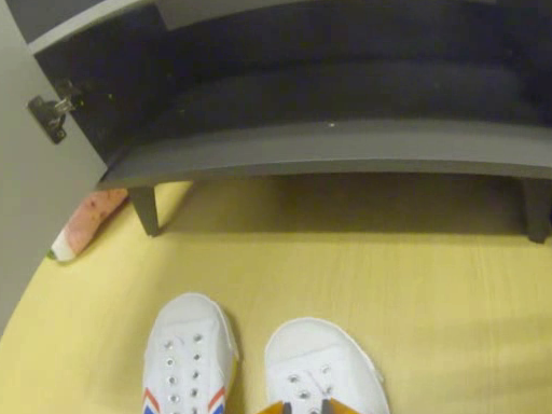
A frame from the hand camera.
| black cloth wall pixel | not in the image |
| distance from camera to the point at [195, 41] | 0.557 m |
| cabinet position in the image | [350, 161] |
| sensor-to-point at [84, 375] distance | 0.305 m |
